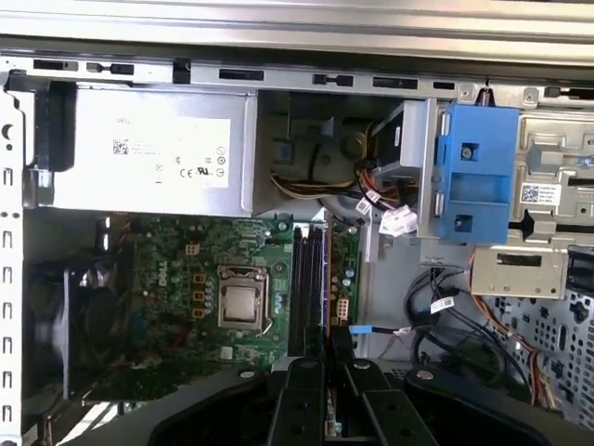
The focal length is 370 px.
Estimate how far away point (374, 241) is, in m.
0.38
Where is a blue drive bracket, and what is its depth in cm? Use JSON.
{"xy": [477, 149], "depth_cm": 22.0}
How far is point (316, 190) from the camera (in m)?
0.37
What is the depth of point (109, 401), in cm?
31.9
